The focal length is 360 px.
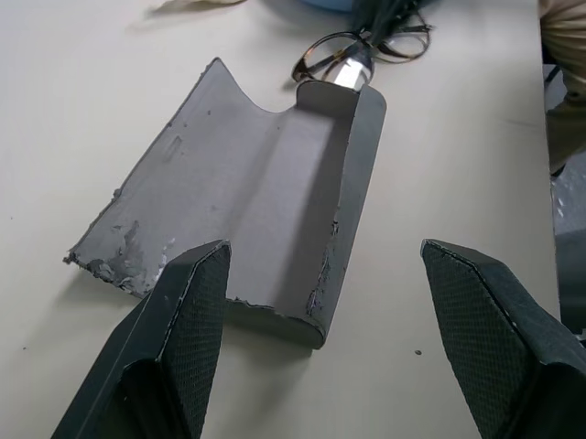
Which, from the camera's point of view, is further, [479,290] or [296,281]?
[296,281]

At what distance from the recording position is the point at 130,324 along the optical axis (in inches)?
2.61

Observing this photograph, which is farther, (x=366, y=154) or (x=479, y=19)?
(x=479, y=19)

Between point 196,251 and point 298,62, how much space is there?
0.241m

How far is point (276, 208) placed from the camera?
0.685 feet

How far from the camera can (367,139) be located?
197 millimetres

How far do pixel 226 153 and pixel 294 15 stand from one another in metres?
0.185

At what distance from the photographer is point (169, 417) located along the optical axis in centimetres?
6.3

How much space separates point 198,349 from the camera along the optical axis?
0.242 feet

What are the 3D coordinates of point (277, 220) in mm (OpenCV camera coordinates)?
(-8, 1, 204)

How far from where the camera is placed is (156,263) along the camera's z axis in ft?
0.630

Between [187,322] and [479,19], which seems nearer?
[187,322]

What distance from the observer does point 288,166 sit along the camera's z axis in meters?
0.226

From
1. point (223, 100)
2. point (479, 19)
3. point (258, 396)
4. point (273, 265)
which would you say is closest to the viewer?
point (258, 396)

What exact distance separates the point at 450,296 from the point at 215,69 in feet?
0.666

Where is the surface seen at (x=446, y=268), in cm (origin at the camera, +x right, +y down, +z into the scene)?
(3.8, 1.2, 9.0)

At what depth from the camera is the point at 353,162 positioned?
182 millimetres

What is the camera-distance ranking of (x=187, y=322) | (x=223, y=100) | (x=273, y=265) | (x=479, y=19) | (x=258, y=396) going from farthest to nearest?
(x=479, y=19)
(x=223, y=100)
(x=273, y=265)
(x=258, y=396)
(x=187, y=322)

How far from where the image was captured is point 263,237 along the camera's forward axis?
0.198 m

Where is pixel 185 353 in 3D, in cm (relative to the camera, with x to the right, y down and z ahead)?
(-2.0, 2.5, 6.7)

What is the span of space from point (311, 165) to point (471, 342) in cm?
16.2

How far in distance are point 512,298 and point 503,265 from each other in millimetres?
11

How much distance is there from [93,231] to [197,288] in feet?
0.399
